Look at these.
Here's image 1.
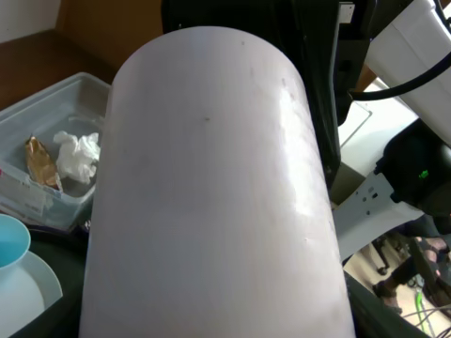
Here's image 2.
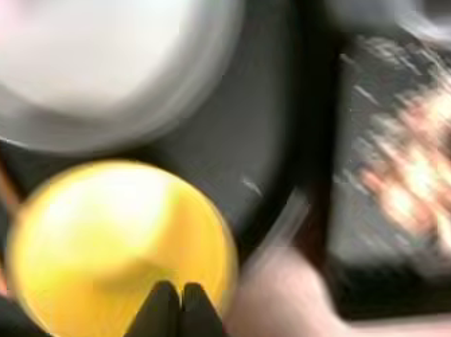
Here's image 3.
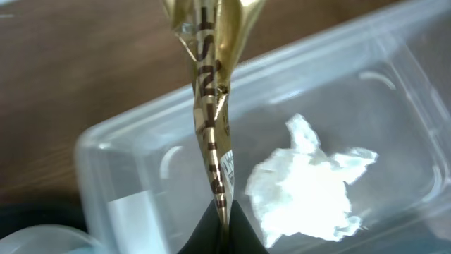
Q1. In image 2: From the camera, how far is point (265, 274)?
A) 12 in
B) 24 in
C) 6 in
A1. A

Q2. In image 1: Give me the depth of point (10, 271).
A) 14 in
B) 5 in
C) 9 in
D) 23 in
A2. A

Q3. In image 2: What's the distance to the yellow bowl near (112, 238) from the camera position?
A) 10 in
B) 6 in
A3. A

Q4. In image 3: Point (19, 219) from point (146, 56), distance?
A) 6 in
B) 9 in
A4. B

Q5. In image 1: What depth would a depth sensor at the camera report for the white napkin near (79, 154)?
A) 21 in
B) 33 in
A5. A

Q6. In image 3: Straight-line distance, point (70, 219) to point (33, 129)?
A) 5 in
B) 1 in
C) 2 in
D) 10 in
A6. A

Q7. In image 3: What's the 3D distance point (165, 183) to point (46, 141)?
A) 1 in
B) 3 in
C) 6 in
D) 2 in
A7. C

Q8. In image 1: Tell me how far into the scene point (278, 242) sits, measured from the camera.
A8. 3 in

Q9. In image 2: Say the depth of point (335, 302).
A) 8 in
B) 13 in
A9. B

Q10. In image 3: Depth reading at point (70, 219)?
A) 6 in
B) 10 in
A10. B

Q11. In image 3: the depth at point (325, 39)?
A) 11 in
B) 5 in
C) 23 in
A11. A

